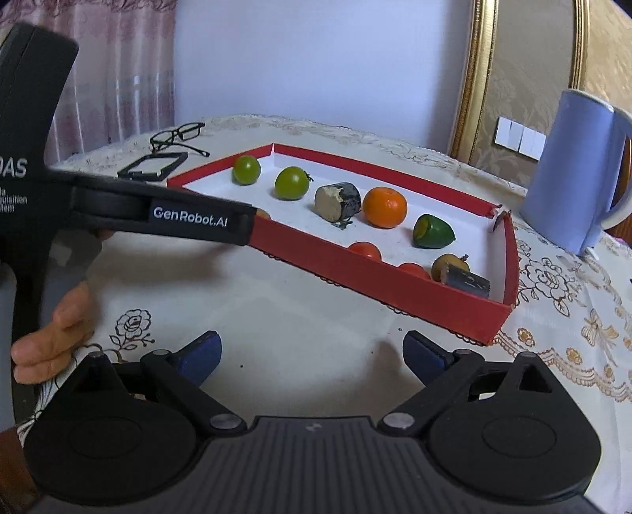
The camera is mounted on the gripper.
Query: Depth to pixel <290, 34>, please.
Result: Close to 0.841 meters.
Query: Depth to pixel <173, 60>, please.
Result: Close to 1.022 meters.
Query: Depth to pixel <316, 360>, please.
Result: Close to 0.155 meters.
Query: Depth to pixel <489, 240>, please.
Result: Close to 0.280 meters.
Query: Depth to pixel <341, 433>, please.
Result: Close to 0.053 meters.
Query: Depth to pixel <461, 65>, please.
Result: Close to 0.712 meters.
